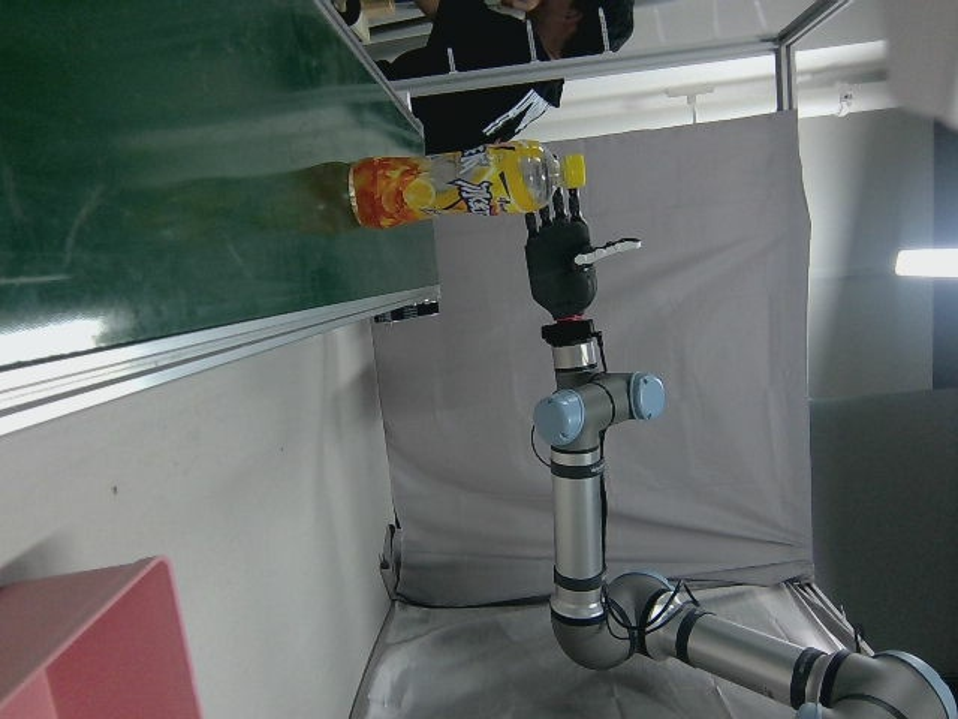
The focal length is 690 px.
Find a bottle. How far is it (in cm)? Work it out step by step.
Location: (514, 176)
Edge pixels: (464, 152), (470, 213)
Span in the image = √((470 - 464)² + (213 - 152)²) = 61 px
True span ≈ 5.7 cm
Depth = focal length × true span / span in the image = 690 × 5.7 / 61 = 64.5 cm
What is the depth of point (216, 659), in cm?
70.8
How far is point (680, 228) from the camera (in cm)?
142.5
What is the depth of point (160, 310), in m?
0.283
